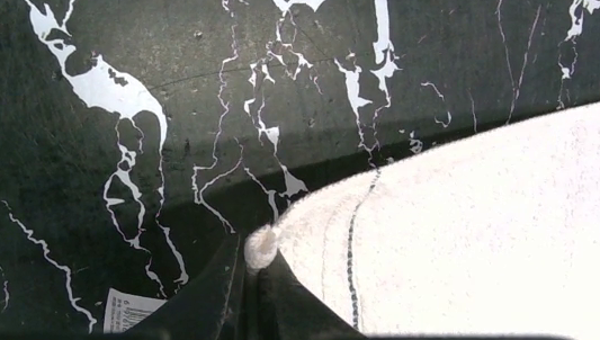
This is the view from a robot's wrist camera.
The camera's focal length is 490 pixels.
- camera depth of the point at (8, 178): 136 mm
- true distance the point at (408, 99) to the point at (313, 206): 58 mm
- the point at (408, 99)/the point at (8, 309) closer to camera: the point at (8, 309)
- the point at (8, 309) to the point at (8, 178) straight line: 41 mm
